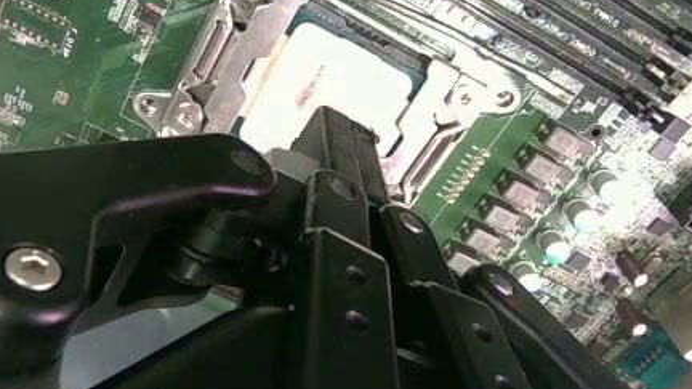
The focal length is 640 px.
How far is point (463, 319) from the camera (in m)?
0.094
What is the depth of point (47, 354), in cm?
7.0
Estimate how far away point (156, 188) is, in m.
0.093
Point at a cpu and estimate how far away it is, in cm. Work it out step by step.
Pixel: (324, 79)
Edges: (264, 74), (396, 140)
Span in the image = sqrt((396 - 264)**2 + (140 - 74)**2) = 148 px
Actual span ~ 4.5 cm
Distance = focal length * actual span / span in the image = 640 * 4.5 / 148 = 19.5 cm
